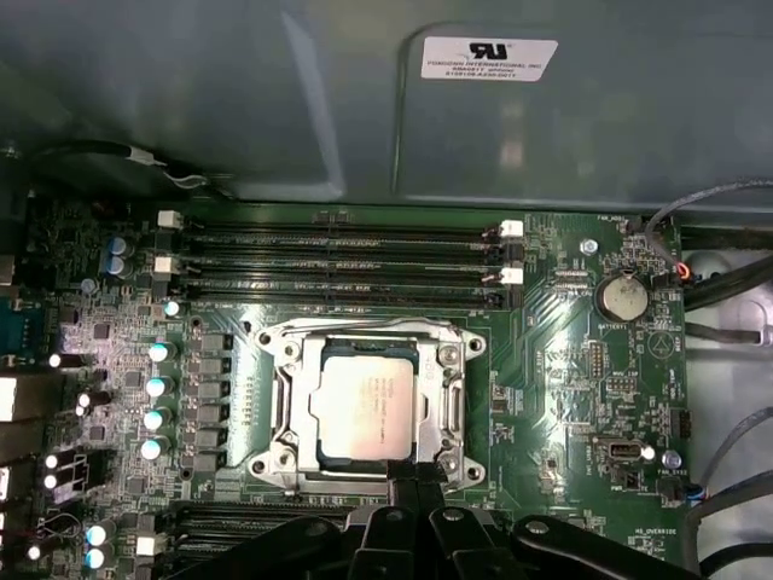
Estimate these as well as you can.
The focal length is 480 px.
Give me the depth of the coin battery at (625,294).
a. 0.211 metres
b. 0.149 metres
a
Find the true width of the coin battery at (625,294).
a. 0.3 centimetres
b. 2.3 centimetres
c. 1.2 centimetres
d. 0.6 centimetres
b
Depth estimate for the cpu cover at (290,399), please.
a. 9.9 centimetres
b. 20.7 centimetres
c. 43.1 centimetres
b
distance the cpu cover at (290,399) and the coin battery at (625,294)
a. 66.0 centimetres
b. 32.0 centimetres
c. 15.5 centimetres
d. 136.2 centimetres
c
